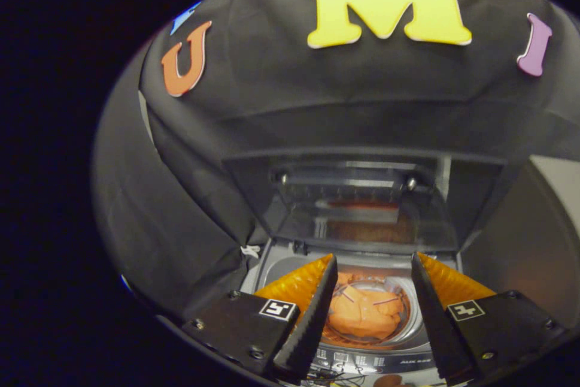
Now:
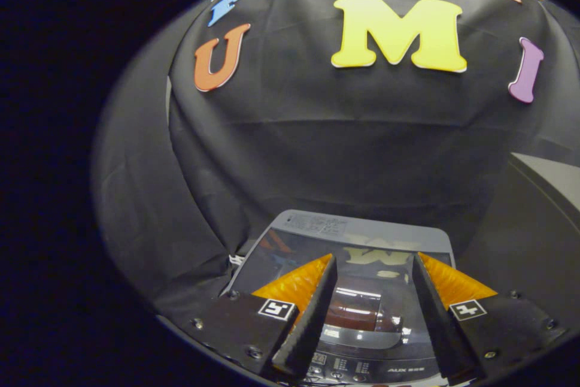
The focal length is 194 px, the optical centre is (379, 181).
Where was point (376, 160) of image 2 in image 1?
[374, 142]
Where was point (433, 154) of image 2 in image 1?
[435, 132]
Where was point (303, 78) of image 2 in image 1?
[279, 63]
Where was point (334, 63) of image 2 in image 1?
[311, 43]
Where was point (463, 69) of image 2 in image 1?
[467, 41]
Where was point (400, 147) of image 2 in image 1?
[399, 127]
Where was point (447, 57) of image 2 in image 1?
[448, 28]
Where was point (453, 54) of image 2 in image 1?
[455, 24]
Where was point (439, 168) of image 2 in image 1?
[442, 146]
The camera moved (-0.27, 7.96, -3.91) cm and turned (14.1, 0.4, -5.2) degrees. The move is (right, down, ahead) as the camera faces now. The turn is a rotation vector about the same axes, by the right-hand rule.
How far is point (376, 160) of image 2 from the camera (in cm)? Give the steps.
Match in image 1: (374, 142)
Lens distortion: too large to triangulate
Depth ~ 58.6 cm
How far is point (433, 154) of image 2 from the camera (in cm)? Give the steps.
Match in image 1: (435, 132)
Lens distortion: too large to triangulate
Depth ~ 56.3 cm
